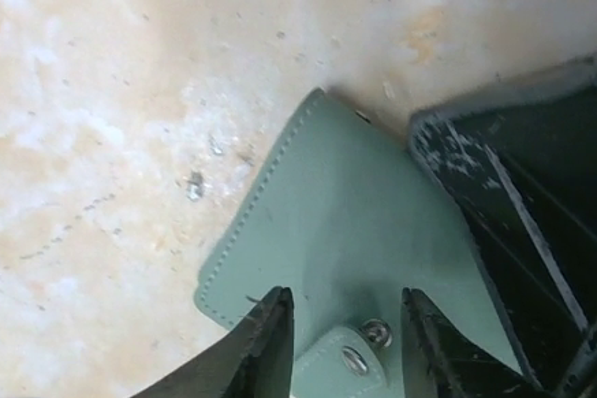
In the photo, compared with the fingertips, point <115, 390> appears lower.
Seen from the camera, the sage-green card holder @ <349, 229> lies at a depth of 16.3 cm.
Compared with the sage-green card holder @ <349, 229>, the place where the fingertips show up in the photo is lower.
